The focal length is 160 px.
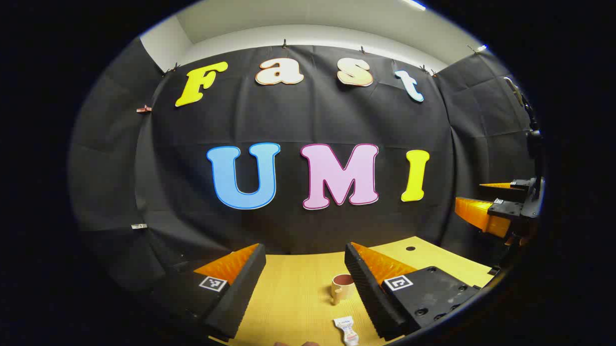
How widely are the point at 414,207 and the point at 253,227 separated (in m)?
0.82

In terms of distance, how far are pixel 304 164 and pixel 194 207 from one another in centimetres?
58.0

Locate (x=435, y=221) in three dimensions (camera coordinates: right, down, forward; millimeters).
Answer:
(775, 329, 695)

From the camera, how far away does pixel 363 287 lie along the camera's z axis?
0.07 m

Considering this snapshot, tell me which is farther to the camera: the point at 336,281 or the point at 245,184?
the point at 245,184

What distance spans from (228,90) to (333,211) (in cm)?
83.2

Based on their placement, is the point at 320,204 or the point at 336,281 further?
the point at 320,204

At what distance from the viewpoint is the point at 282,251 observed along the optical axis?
71.2 cm

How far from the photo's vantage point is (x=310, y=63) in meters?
0.66

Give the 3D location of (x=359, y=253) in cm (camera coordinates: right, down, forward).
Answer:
(4.3, 7.6, 11.2)

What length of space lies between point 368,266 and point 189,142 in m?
0.84

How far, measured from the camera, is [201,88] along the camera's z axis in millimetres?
588

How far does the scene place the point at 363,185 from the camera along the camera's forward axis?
675mm

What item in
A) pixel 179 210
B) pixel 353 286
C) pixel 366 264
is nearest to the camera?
pixel 366 264

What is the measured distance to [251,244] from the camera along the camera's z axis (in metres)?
0.68

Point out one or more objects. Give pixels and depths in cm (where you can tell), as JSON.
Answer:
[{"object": "white toothpaste tube", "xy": [347, 330]}, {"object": "wooden desktop", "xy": [296, 296]}, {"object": "small tan cup", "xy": [342, 286], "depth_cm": 35.0}]

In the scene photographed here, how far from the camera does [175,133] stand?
1.934 feet

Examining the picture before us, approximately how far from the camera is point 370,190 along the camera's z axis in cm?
67.7
